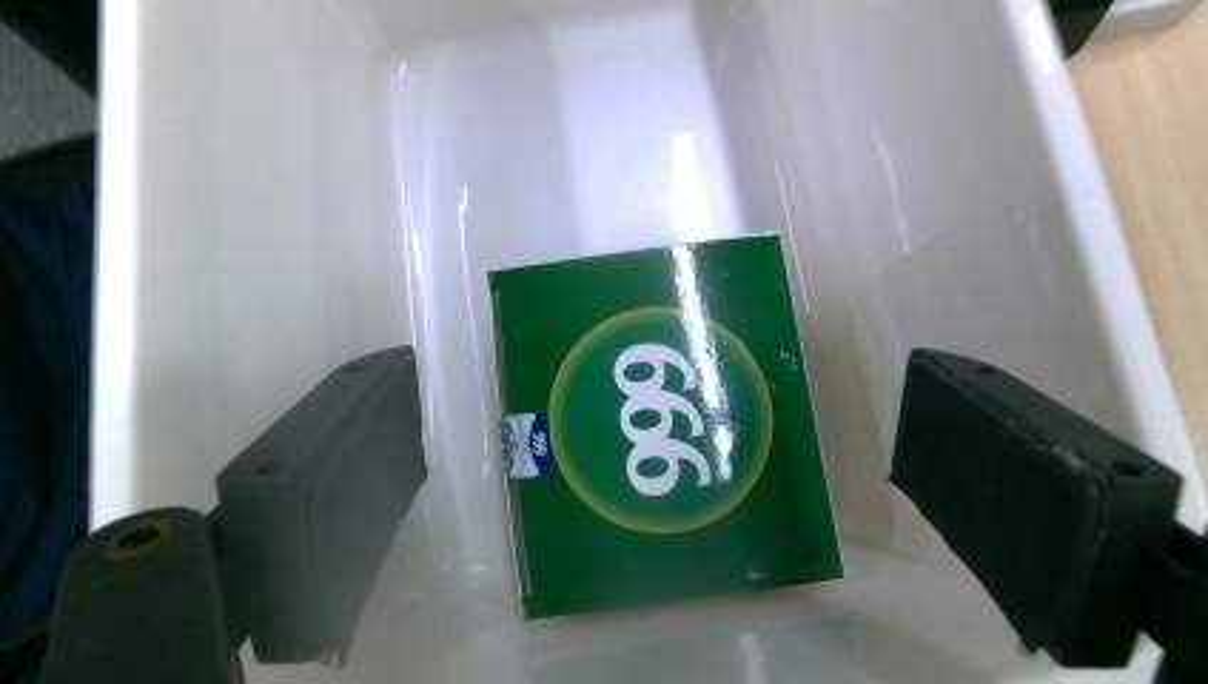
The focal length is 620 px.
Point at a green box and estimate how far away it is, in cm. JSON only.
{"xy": [673, 505], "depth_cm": 14.6}
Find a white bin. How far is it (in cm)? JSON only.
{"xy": [366, 149], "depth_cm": 22.2}
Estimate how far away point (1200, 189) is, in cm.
22.9
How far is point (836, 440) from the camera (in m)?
0.215
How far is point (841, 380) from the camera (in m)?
0.213
